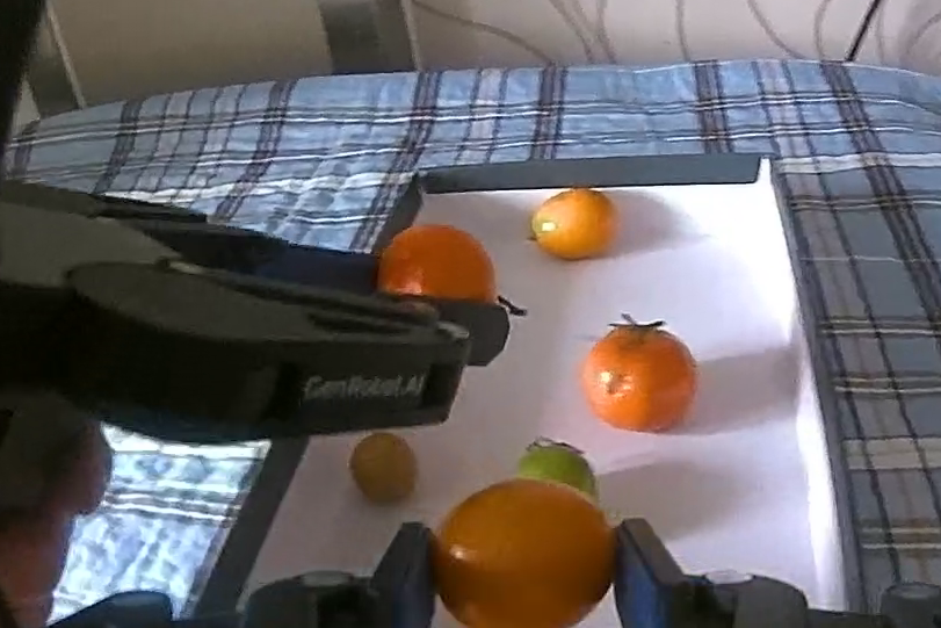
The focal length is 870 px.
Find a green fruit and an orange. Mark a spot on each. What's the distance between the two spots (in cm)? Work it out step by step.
Green fruit: at (572, 459), depth ≈ 26.3 cm
Orange: at (520, 553), depth ≈ 12.5 cm
Gap across the image ≈ 1.7 cm
Depth gap = 26.3 - 12.5 = 13.8 cm
Total distance = sqrt(gap across the image^2 + depth gap^2) = sqrt(1.7^2 + 13.8^2) = 13.9 cm
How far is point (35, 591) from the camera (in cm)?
15.4
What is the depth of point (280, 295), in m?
0.17
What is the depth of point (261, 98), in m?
0.58
